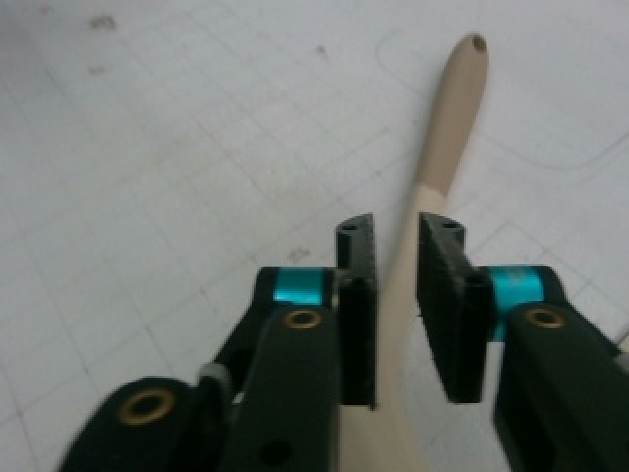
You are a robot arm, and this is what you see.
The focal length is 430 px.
How much extra distance from the camera does the spot at (x=160, y=22) have compared with the spot at (x=46, y=236)?
A: 59 mm
B: 36 mm
C: 96 mm
D: 158 mm

C

How much extra distance from the camera does the spot at (x=10, y=240) have compared with the spot at (x=586, y=250)?
A: 8 mm
B: 17 mm
C: 72 mm
D: 35 mm

D

How much extra distance from the camera does the spot at (x=67, y=63) have compared with the spot at (x=26, y=370)?
A: 1061 mm
B: 237 mm
C: 112 mm
D: 502 mm

C

Give an estimate of the distance between the spot at (x=26, y=370) and the spot at (x=586, y=250).
A: 93 mm
B: 221 mm
C: 342 mm
D: 143 mm

B

What's the range from the camera to the spot at (x=453, y=280)?
A: 74 mm
B: 149 mm

A

Roughly how far is the spot at (x=46, y=236) from the spot at (x=160, y=22) in the actual scene?
A: 175 mm
B: 306 mm

A

Give me the direct distance from the spot at (x=67, y=63) to the spot at (x=453, y=280).
A: 293 mm
B: 437 mm
C: 969 mm
D: 651 mm

A

